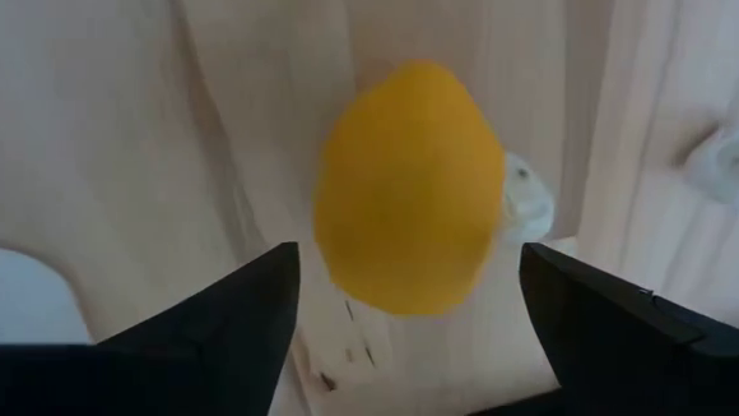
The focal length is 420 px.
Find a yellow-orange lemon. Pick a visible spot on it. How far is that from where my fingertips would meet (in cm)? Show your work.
Where the fingertips would meet: pixel (417, 260), depth: about 10.9 cm
Yellow-orange lemon: pixel (409, 186), depth: about 10.7 cm
Forward = object depth - fingertip depth = 10.7 - 10.9 = -0.2 cm
Right of the fingertips: about -0.2 cm
Down from the fingertips: about -1.9 cm
Distance = sqrt(forward^2 + right^2 + down^2) = sqrt((-0.2)^2 + (-0.2)^2 + (-1.9)^2) = 1.9 cm
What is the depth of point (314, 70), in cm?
13.1
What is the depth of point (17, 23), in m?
0.11
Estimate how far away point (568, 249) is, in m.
0.19
